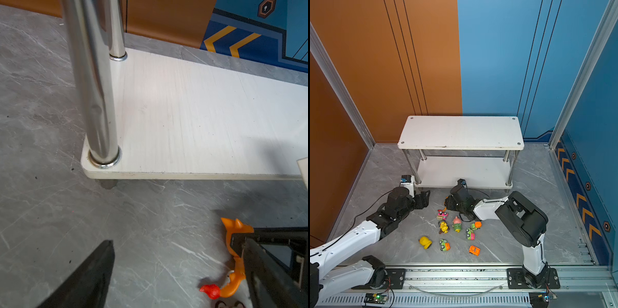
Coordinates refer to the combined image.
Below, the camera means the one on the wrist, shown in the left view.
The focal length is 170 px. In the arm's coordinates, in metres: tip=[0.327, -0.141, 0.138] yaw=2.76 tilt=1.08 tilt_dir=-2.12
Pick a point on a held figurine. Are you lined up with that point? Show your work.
Held figurine: pixel (234, 230)
Where the gripper would land if lowered straight down: (145, 263)
Gap right in the image ≈ 0.108 m
Gap up in the image ≈ 0.032 m
Image right, in the arm's axes = (cos(yaw), sin(yaw)) = (cos(2.76), sin(2.76)) = (-0.928, 0.372)
Image up, in the arm's axes = (-sin(yaw), cos(yaw)) = (-0.372, -0.928)
Move = gap right · image right + gap up · image up = 0.108 · (-0.928, 0.372) + 0.032 · (-0.372, -0.928) = (-0.112, 0.010) m
Goal = tip + move = (0.327, -0.141) + (-0.112, 0.010) = (0.215, -0.131) m
Length of the move = √((-0.112)² + 0.010²) = 0.112 m
Lined up (within 0.02 m)? 0.112 ≥ 0.02, so no
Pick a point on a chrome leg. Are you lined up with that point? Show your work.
Chrome leg: pixel (95, 93)
Where the gripper would land if lowered straight down: (145, 263)
Gap right in the image ≈ -0.059 m
Gap up in the image ≈ 0.080 m
Image right, in the arm's axes = (cos(yaw), sin(yaw)) = (cos(2.76), sin(2.76)) = (-0.928, 0.372)
Image up, in the arm's axes = (-sin(yaw), cos(yaw)) = (-0.372, -0.928)
Move = gap right · image right + gap up · image up = -0.059 · (-0.928, 0.372) + 0.080 · (-0.372, -0.928) = (0.025, -0.096) m
Goal = tip + move = (0.327, -0.141) + (0.025, -0.096) = (0.352, -0.237) m
Length of the move = √(0.025² + (-0.096)²) = 0.099 m
Lined up (within 0.02 m)? 0.099 ≥ 0.02, so no
